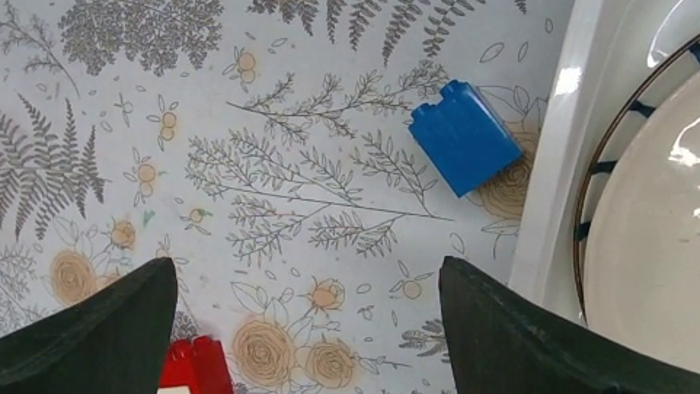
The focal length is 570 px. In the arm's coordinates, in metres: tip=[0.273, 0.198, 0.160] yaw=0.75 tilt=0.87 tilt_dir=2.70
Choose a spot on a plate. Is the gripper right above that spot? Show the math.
Plate: at (681, 258)
Going straight down, the gripper lands at: (430, 214)
Offset right in the picture ~ 0.103 m
Offset up in the picture ~ -0.008 m
Picture right, in the arm's axes = (cos(yaw), sin(yaw)) = (cos(0.75), sin(0.75)) = (0.732, 0.682)
Picture up, in the arm's axes = (-sin(yaw), cos(yaw)) = (-0.682, 0.732)
Move = offset right * picture right + offset up * picture up = 0.103 * (0.732, 0.682) + (-0.008) * (-0.682, 0.732) = (0.081, 0.064) m
New position = tip + move = (0.273, 0.198) + (0.081, 0.064) = (0.354, 0.262) m
Length of the move = sqrt(0.081**2 + 0.064**2) = 0.103 m
Lined up (within 0.02 m)? 0.103 >= 0.02, so no
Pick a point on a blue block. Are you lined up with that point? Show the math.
Blue block: at (462, 134)
Going straight down, the gripper lands at: (430, 214)
Offset right in the picture ~ 0.020 m
Offset up in the picture ~ 0.039 m
Picture right, in the arm's axes = (cos(yaw), sin(yaw)) = (cos(0.75), sin(0.75)) = (0.732, 0.682)
Picture up, in the arm's axes = (-sin(yaw), cos(yaw)) = (-0.682, 0.732)
Move = offset right * picture right + offset up * picture up = 0.020 * (0.732, 0.682) + 0.039 * (-0.682, 0.732) = (-0.012, 0.042) m
New position = tip + move = (0.273, 0.198) + (-0.012, 0.042) = (0.261, 0.240) m
Length of the move = sqrt((-0.012)**2 + 0.042**2) = 0.044 m
Lined up (within 0.02 m)? 0.044 >= 0.02, so no
